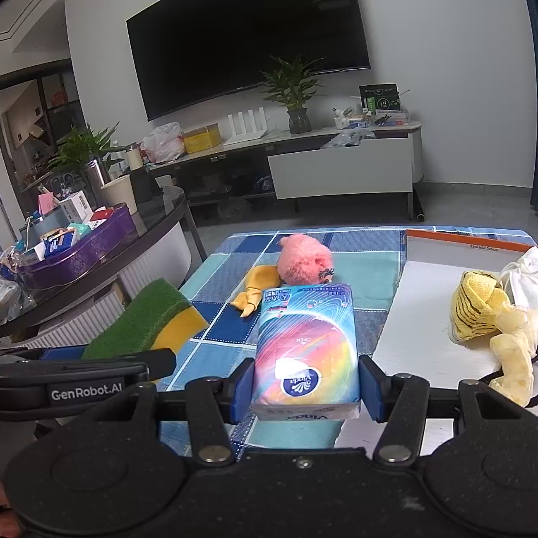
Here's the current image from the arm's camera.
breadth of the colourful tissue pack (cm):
4.5
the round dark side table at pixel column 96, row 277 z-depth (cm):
49.6
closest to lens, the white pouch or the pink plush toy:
white pouch
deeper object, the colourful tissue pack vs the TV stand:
TV stand
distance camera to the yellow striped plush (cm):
26.0
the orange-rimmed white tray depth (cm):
41.1
